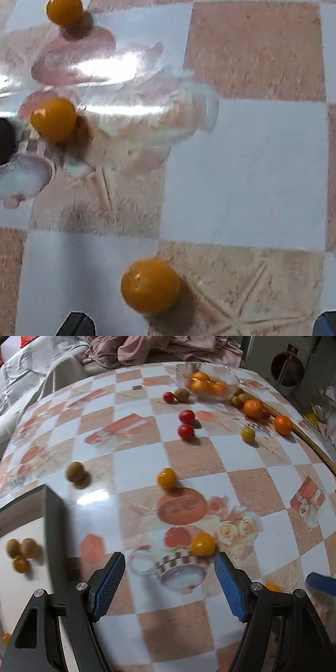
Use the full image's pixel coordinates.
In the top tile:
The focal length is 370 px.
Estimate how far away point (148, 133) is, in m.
0.160
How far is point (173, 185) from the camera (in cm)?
15.3
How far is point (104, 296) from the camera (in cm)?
14.8
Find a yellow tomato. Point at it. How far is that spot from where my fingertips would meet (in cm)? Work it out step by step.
Where the fingertips would meet: pixel (205, 325), depth: about 12.9 cm
Yellow tomato: pixel (151, 285), depth: about 12.9 cm
Forward = object depth - fingertip depth = 12.9 - 12.9 = 0.0 cm
Right of the fingertips: about -1.9 cm
Down from the fingertips: about -1.4 cm
Total distance = sqrt(forward^2 + right^2 + down^2) = sqrt(0.0^2 + (-1.9)^2 + (-1.4)^2) = 2.4 cm
